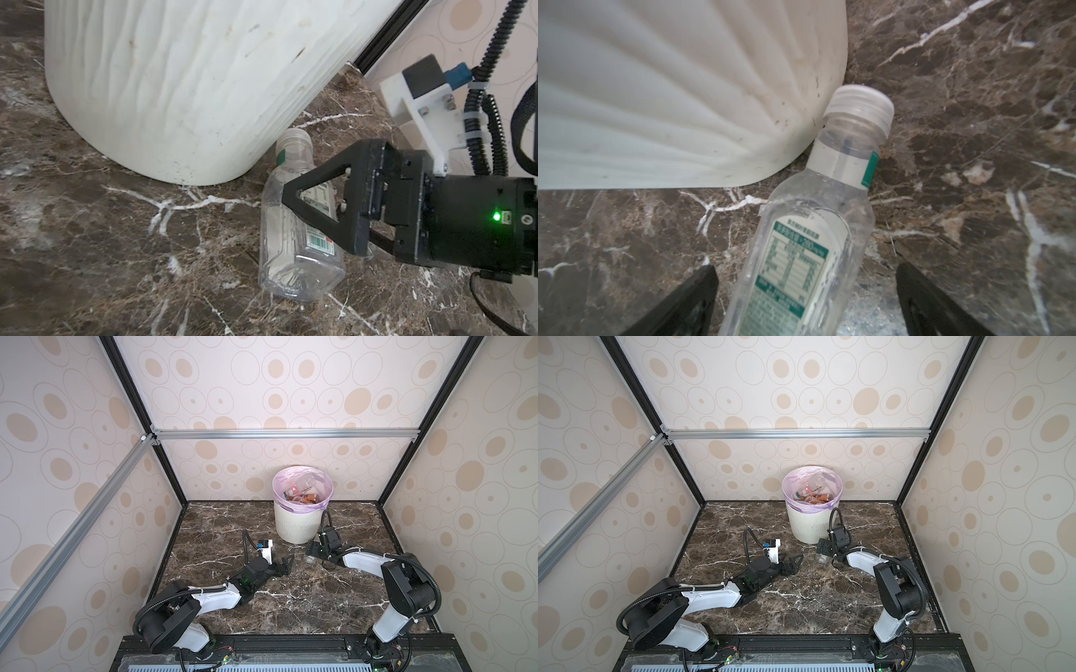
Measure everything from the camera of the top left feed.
**Which is the more faraway one, the bottle at (294, 249) or the surface at (438, 41)?**
The surface at (438, 41)

**The surface at (159, 148) or the surface at (411, 297), farther from camera?**
The surface at (411, 297)

**From the camera, how far is the surface at (445, 140)?**
Approx. 8.7 inches

